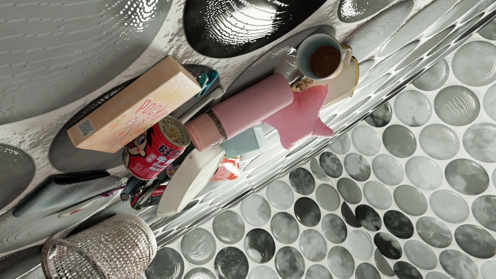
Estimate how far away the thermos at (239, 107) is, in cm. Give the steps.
Opposite edges: (190, 139), (289, 84)
Actual size across the line of sight ≈ 20.8 cm
Size in pixels = √((289 − 190)² + (139 − 84)²) = 113 px
Focal length ≈ 360 px
Depth = focal length × actual size ÷ size in pixels = 360 × 20.8 ÷ 113 = 66.3 cm
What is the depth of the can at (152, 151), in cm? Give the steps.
Opposite edges: (128, 171), (184, 125)
Actual size across the line of sight ≈ 11.2 cm
Size in pixels = √((184 − 128)² + (171 − 125)²) = 72 px
Depth = focal length × actual size ÷ size in pixels = 360 × 11.2 ÷ 72 = 56.0 cm
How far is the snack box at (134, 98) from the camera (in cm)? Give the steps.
Opposite edges: (77, 147), (185, 68)
Actual size across the line of sight ≈ 17.0 cm
Size in pixels = √((185 − 77)² + (147 − 68)²) = 134 px
Depth = focal length × actual size ÷ size in pixels = 360 × 17.0 ÷ 134 = 45.7 cm
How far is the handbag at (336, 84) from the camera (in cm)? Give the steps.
Opposite edges: (294, 90), (348, 45)
Actual size across the line of sight ≈ 16.1 cm
Size in pixels = √((348 − 294)² + (90 − 45)²) = 70 px
Depth = focal length × actual size ÷ size in pixels = 360 × 16.1 ÷ 70 = 82.8 cm
